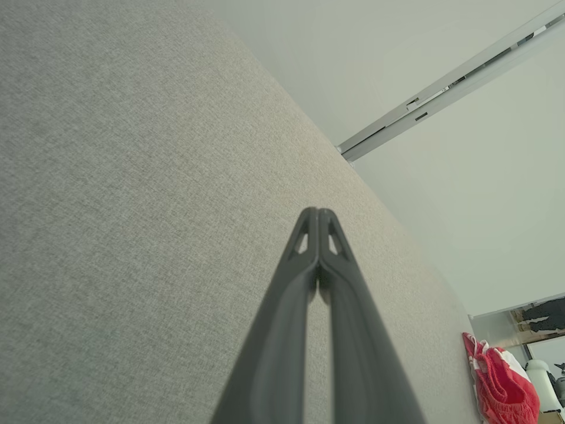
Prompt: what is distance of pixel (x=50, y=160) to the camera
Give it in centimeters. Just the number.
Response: 17.0

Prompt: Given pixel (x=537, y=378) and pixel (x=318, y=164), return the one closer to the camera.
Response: pixel (x=318, y=164)

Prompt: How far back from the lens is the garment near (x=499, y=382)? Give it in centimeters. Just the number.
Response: 45.2

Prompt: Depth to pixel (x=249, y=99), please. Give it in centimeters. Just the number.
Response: 34.1

